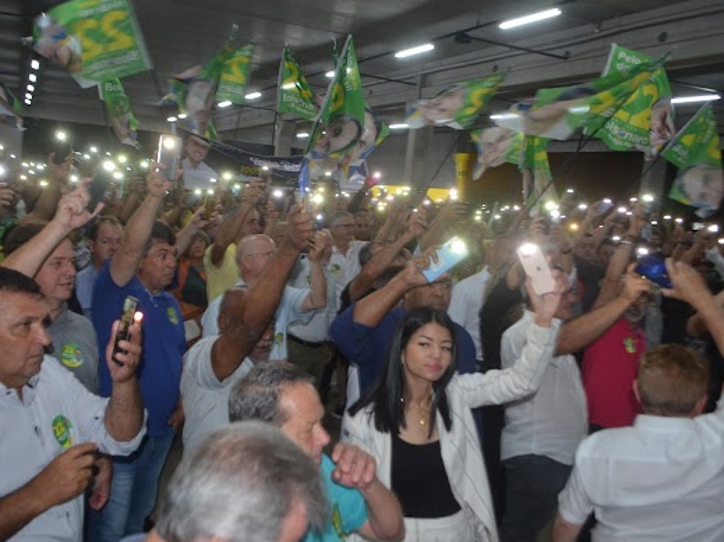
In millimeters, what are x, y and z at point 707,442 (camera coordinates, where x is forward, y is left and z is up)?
(2193, -1176, -584)

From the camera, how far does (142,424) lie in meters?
2.29

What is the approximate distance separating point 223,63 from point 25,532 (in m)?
6.04

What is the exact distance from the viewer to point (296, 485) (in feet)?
3.95

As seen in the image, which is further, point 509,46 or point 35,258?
point 509,46

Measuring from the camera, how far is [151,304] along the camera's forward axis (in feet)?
10.9

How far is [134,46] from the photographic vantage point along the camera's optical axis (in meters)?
4.65

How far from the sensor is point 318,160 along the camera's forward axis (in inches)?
167

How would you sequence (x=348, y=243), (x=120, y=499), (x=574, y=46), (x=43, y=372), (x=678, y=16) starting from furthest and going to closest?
1. (x=574, y=46)
2. (x=678, y=16)
3. (x=348, y=243)
4. (x=120, y=499)
5. (x=43, y=372)

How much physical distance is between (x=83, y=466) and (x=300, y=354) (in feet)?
19.5

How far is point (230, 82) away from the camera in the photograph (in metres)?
7.13

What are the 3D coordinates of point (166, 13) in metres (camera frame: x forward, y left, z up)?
(14.44, 4.53, 5.98)

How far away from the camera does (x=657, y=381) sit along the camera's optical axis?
2.36 metres

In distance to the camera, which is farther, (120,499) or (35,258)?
(120,499)

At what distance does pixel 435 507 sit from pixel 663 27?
38.9 feet

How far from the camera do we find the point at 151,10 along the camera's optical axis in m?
14.2

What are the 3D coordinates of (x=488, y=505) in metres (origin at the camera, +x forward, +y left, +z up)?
(2.61, -0.52, -0.96)

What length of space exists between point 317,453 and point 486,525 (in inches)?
44.3

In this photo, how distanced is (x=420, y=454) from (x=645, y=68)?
4.55m

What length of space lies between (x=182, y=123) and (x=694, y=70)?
41.9 ft

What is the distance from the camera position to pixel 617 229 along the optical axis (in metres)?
9.94

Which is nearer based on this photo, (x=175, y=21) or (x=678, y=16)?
(x=678, y=16)

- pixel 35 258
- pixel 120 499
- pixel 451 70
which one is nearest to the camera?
pixel 35 258
